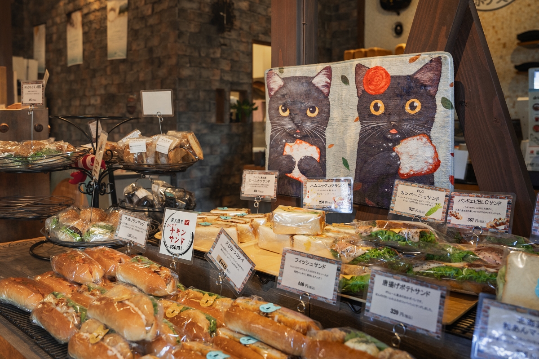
(1) Say the depth of the plastic-wrapped sandwich at (297, 220). Round it.
Solution: I'd estimate 45 inches.
(2) Camera distance of the paper price tag at (406, 302)? Round it.
Solution: 31 inches, roughly.
(3) From this vantage point, how far off is the bread roll at (280, 315)? Round it.
Solution: 34 inches or so.
(4) How far is the bread roll at (280, 315) located from the paper price tag at (406, 302)? Round it.
Solution: Approximately 7 inches.
(5) is point (392, 63) more distant from the lens than point (331, 299)
(yes/no)
Solution: yes
(6) Find the depth of point (424, 175). Round it.
Solution: Somewhere near 46 inches.
